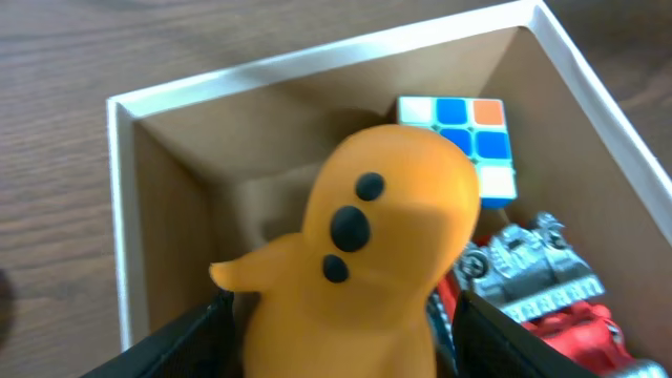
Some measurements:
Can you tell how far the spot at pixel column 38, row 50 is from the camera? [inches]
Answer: 10.7 inches.
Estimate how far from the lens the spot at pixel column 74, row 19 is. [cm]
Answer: 28.3 centimetres.
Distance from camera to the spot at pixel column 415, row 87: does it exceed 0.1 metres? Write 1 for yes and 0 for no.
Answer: 1
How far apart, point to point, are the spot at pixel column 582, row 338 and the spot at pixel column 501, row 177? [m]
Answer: 0.069 metres.
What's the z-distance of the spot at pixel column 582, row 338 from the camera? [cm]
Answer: 12.8 centimetres.
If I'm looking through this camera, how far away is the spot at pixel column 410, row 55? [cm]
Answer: 15.6 centimetres.
